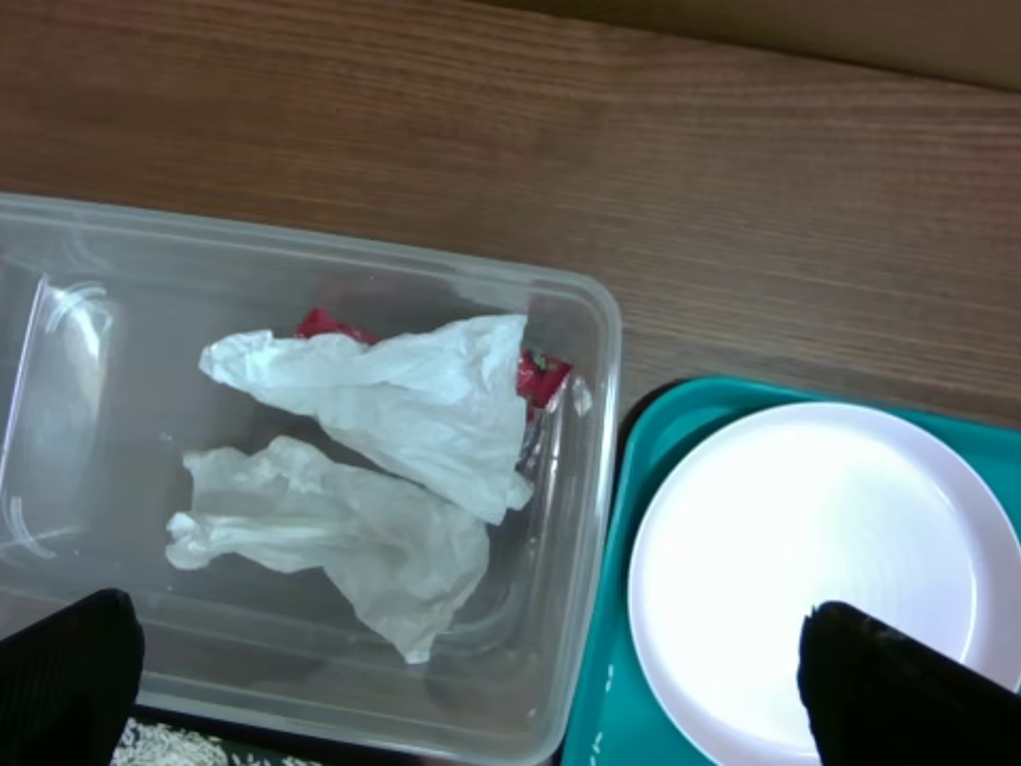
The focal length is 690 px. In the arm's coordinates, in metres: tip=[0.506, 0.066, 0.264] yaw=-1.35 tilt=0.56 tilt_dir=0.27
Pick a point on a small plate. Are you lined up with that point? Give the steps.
Small plate: pixel (819, 507)
Where the gripper would land: (487, 509)
Error right in the picture ≈ 0.166 m
Error up in the picture ≈ 0.000 m
Picture right, in the arm's axes = (cos(yaw), sin(yaw)) = (cos(-1.35), sin(-1.35)) = (0.219, -0.976)
Picture up, in the arm's axes = (-sin(yaw), cos(yaw)) = (0.976, 0.219)
Move = error right * picture right + error up * picture up = 0.166 * (0.219, -0.976) + 0.000 * (0.976, 0.219) = (0.036, -0.162) m
Goal = tip + move = (0.506, 0.066) + (0.036, -0.162) = (0.542, -0.096) m
Distance to move = sqrt(0.036^2 + (-0.162)^2) = 0.166 m
Lined up (within 0.02 m)? 0.166 >= 0.02, so no
